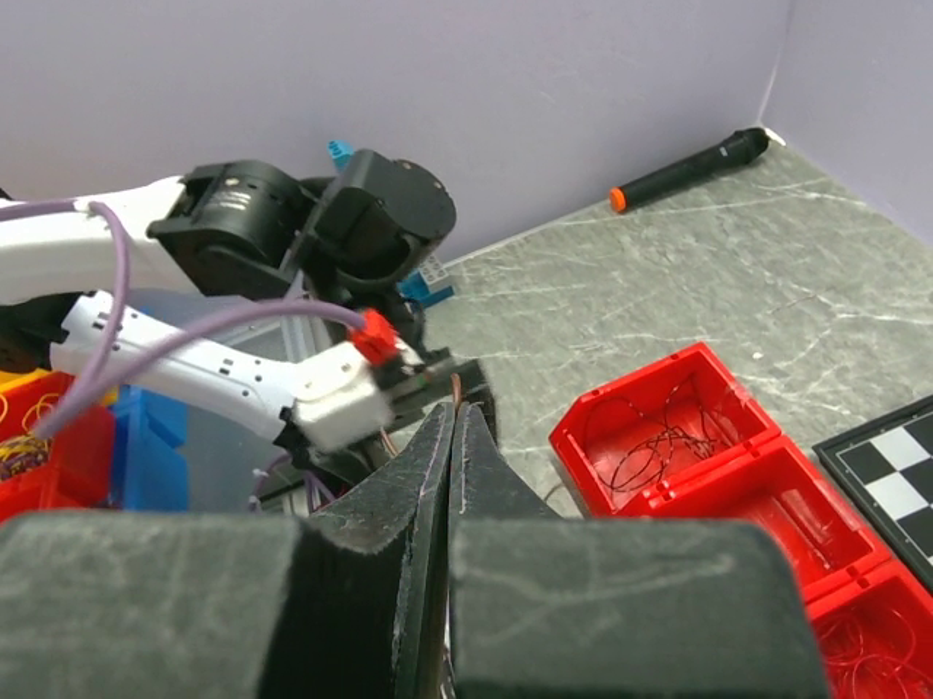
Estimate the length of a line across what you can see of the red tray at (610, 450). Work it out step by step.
Physical size ≈ 18.2 cm
Opposite edges: (569, 472), (739, 386)
Size in the image = √((739 − 569)² + (472 − 386)²) = 191 px
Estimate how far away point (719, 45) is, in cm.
77.5
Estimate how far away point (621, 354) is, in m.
0.68
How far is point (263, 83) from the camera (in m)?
0.61
